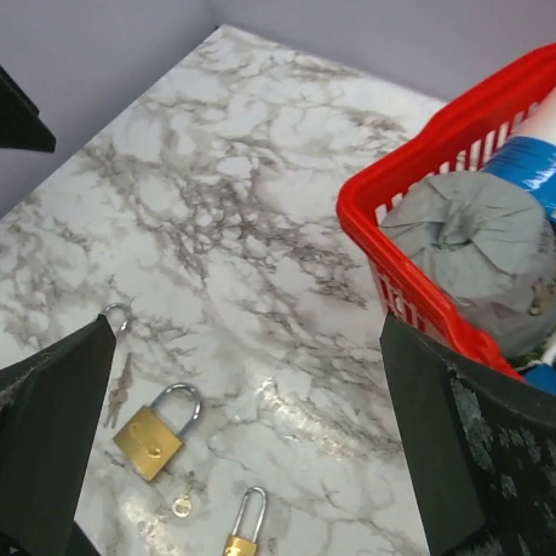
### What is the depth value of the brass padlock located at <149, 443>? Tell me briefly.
In this image, the depth of the brass padlock located at <149, 443> is roughly 19.8 inches.

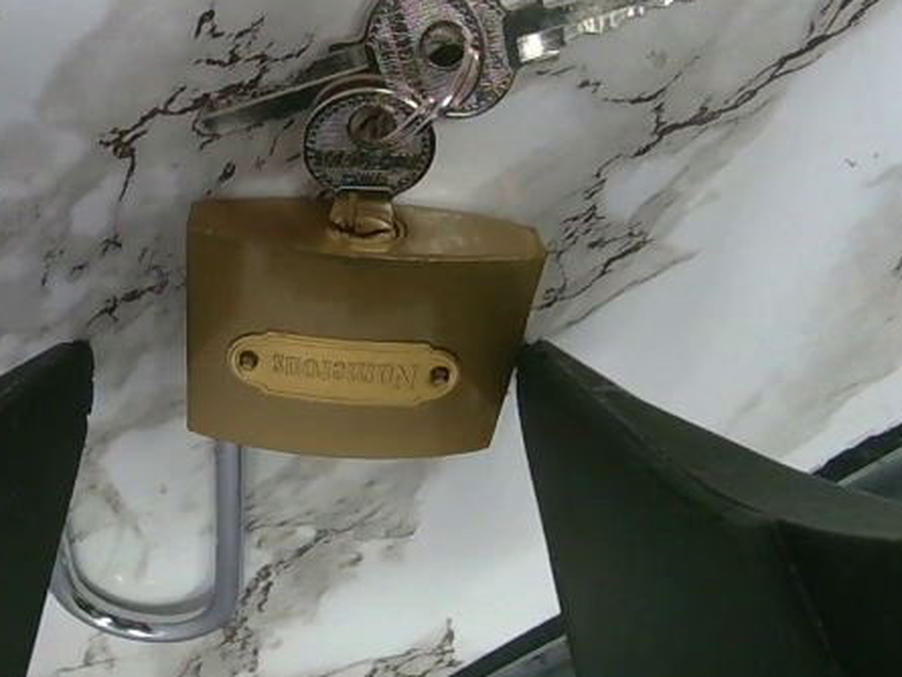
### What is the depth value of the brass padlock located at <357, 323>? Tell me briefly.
In this image, the depth of the brass padlock located at <357, 323> is roughly 5.0 inches.

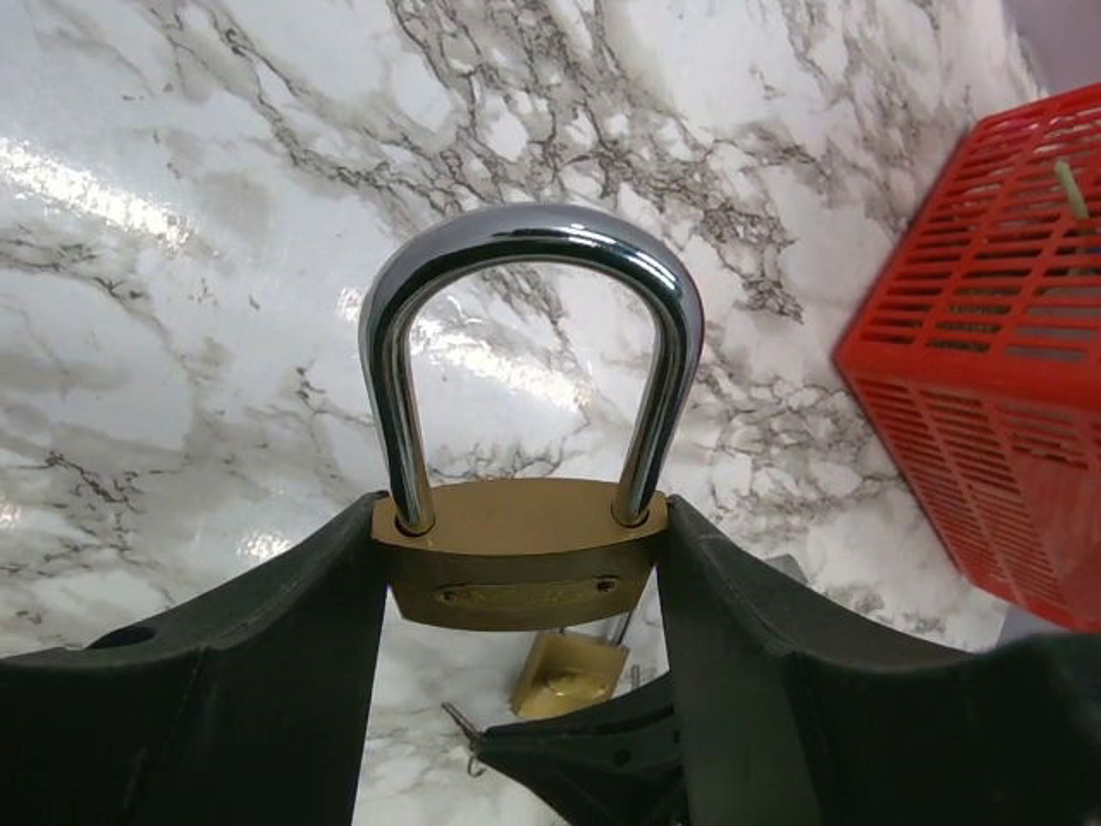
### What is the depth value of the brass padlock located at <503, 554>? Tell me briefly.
In this image, the depth of the brass padlock located at <503, 554> is roughly 4.9 inches.

